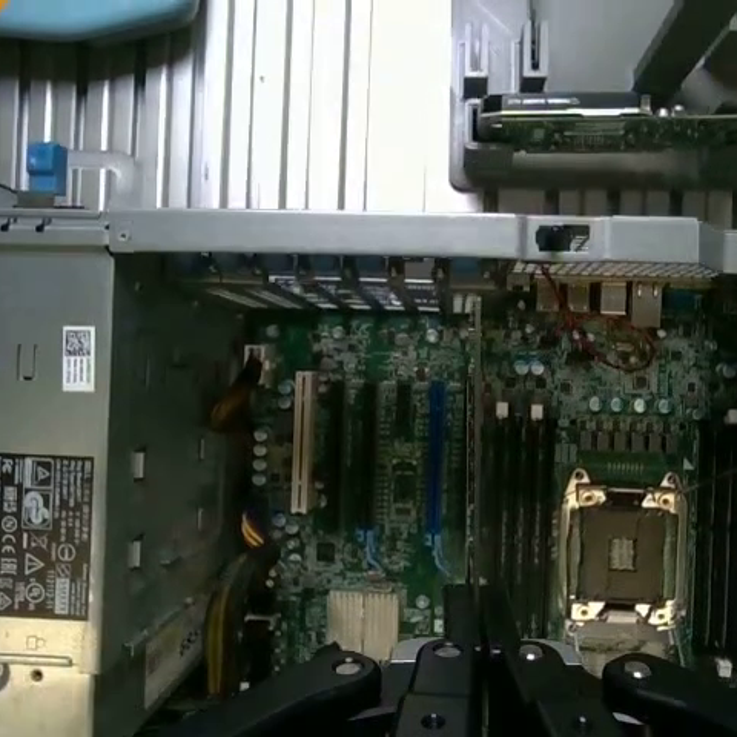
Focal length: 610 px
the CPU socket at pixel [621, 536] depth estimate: 37.0 centimetres
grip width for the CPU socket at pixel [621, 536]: 7.7 centimetres
